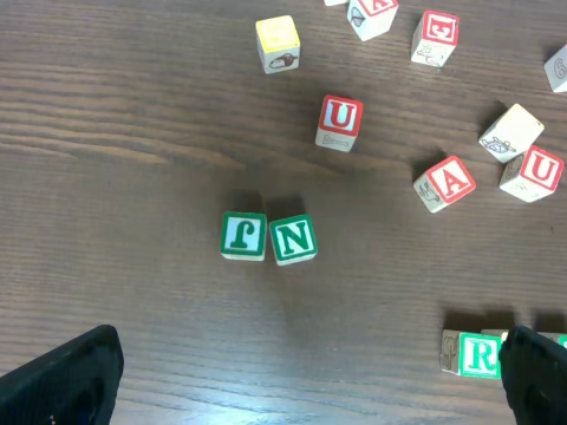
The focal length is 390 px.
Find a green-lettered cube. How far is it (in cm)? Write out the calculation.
Position in the image: (242, 231)
Edge pixels: (242, 258), (245, 212)
Apparent size = sqrt((245 - 242)^2 + (258 - 212)^2) = 46 px
True size: about 3.2 cm
Depth = focal length * true size / apparent size = 390 * 3.2 / 46 = 27.1 cm
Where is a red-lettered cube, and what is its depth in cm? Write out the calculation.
Position in the image: (444, 183)
Edge pixels: (422, 198), (466, 170)
Apparent size = sqrt((466 - 422)^2 + (198 - 170)^2) = 52 px
True size: about 3.8 cm
Depth = focal length * true size / apparent size = 390 * 3.8 / 52 = 28.5 cm
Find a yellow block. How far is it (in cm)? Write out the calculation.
Position in the image: (277, 31)
Edge pixels: (258, 38), (295, 30)
Apparent size = sqrt((295 - 258)^2 + (38 - 30)^2) = 38 px
True size: about 3.0 cm
Depth = focal length * true size / apparent size = 390 * 3.0 / 38 = 30.8 cm
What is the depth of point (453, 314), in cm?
29.4
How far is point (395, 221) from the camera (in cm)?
30.7
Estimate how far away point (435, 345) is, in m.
0.288
